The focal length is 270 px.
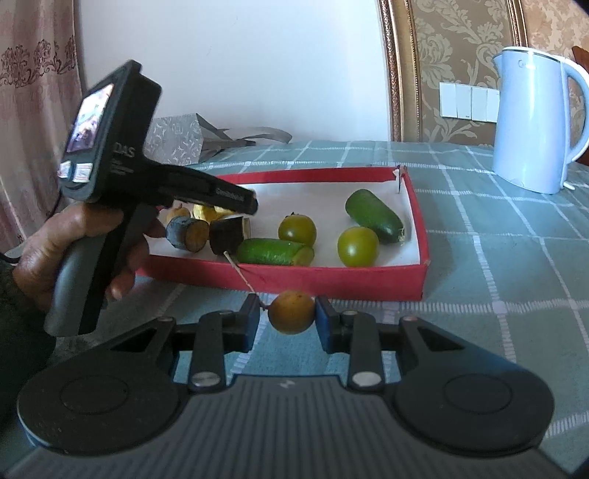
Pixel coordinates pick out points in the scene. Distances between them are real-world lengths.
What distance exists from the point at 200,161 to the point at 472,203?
20.92 inches

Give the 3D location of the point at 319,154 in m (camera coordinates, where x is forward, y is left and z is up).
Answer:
(0.525, -0.067, 0.156)

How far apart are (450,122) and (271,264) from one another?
0.63 metres

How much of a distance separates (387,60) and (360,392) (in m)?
0.69

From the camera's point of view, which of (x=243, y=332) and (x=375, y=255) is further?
(x=375, y=255)

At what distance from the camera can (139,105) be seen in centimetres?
14.3

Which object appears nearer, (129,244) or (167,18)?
(129,244)

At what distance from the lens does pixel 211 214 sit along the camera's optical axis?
31.5 cm

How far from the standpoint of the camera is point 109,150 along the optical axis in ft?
0.42

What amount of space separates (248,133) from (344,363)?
2.083 ft

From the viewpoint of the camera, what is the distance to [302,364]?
0.16 metres

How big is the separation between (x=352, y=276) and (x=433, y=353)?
0.391 ft

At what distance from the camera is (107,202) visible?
0.15 m

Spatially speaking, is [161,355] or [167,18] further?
[167,18]

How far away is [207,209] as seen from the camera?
12.35 inches

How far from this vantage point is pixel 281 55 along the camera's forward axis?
680 millimetres

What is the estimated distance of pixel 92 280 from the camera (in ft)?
0.50

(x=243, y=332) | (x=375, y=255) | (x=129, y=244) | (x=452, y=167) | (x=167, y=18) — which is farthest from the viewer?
(x=167, y=18)

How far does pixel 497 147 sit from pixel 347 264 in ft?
1.30

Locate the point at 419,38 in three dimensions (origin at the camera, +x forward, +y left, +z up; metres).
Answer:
(0.477, -0.323, 0.470)

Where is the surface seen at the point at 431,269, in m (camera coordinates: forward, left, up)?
(0.211, -0.126, -0.031)

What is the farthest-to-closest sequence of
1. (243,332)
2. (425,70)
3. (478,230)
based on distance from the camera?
(425,70)
(478,230)
(243,332)

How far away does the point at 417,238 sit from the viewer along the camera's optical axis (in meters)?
0.21
